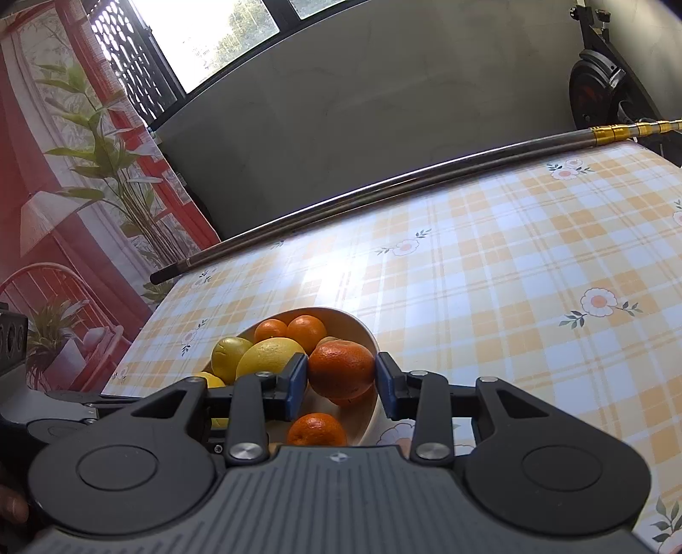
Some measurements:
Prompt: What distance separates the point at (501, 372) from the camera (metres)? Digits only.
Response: 0.188

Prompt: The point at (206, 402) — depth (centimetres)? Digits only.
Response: 8.4

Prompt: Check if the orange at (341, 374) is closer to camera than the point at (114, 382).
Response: yes

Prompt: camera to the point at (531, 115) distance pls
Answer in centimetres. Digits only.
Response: 108.4

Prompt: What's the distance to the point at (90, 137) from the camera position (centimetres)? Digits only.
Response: 69.4

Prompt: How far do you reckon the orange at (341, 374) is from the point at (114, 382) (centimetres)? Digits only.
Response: 49.9

